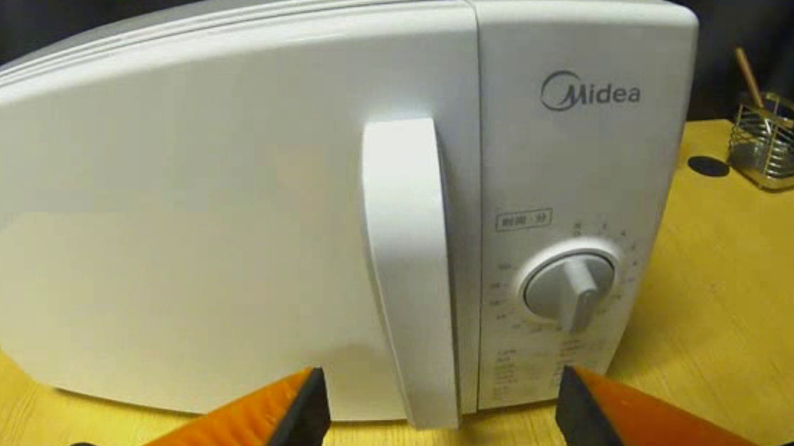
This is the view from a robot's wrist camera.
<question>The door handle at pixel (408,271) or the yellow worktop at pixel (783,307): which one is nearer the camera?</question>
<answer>The door handle</answer>
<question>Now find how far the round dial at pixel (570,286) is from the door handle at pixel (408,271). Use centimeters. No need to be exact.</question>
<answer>7 centimeters</answer>
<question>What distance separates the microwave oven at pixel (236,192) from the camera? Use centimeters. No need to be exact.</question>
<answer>14 centimeters</answer>
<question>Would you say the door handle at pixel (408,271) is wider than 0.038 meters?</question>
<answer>No</answer>
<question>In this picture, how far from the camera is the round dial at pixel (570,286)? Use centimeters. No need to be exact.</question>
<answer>16 centimeters</answer>
